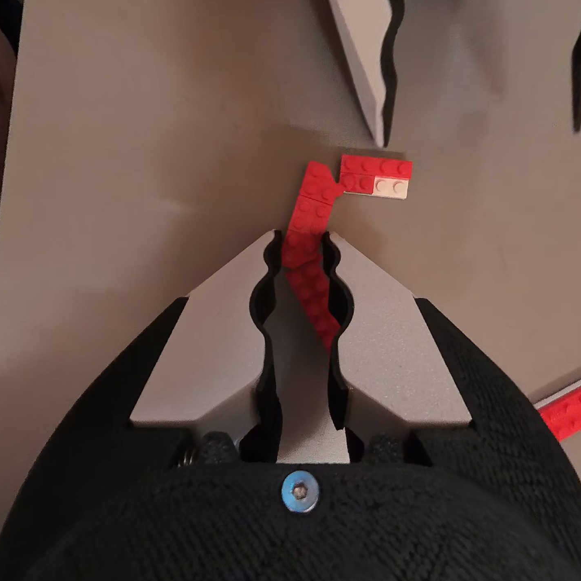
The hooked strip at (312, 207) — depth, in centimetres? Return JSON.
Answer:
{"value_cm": 14.7}
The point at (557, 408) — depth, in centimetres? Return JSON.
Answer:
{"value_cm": 15.3}
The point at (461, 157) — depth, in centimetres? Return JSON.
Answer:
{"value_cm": 14.8}
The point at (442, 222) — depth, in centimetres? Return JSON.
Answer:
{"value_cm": 15.2}
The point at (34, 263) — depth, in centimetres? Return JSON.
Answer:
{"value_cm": 16.1}
